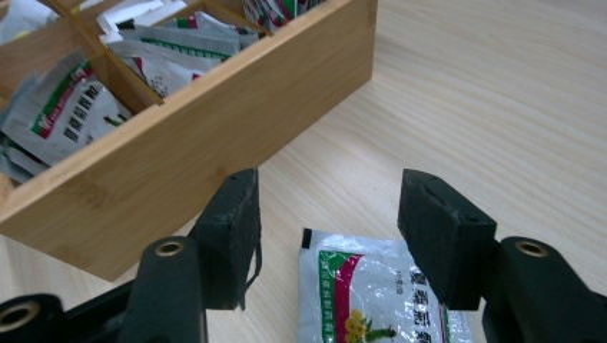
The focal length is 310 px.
Compute the depth of the point at (17, 167) in camera coordinates. Reply in plain English.
I'd estimate 13.0 centimetres.

Is the point at (224, 256) less than 4 centimetres away from where the picture was taken? Return a boolean.
false

From where this photo was taken, how far away is the point at (590, 143)? Reply in plain English.
I'd estimate 19.5 centimetres.

Is the distance from the camera to the point at (504, 193) smaller than the distance from the camera to the point at (504, 127)? Return a boolean.
true

Judging from the image, how far is the point at (590, 143) from the point at (400, 93)? Reply in plain English.
Looks like 12.3 centimetres.

In this picture, how far from the camera is the point at (47, 206)? Reply in plain English.
Around 12.7 centimetres.

